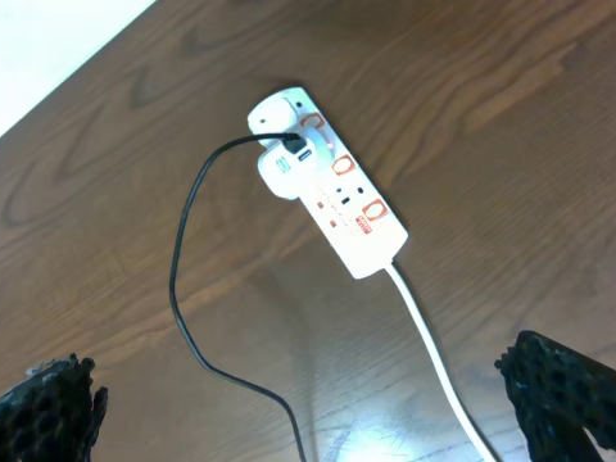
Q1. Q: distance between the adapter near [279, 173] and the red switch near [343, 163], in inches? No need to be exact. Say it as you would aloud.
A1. Three inches

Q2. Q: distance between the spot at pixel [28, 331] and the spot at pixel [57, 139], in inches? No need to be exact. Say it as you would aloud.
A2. Ten inches

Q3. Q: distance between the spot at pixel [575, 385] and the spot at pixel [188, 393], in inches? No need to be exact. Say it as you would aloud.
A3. Eighteen inches

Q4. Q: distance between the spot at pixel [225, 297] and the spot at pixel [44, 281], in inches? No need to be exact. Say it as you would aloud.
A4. Ten inches

